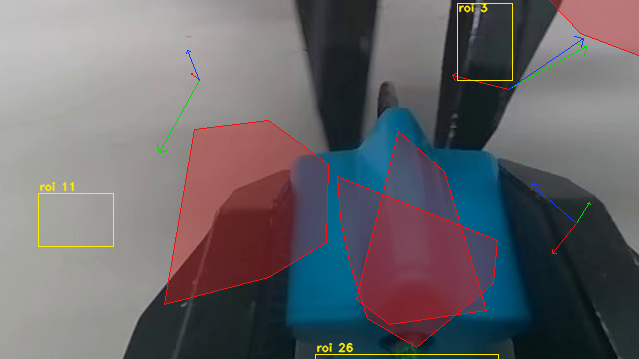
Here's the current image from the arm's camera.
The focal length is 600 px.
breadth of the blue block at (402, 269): 29 mm.
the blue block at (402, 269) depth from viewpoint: 67 mm.
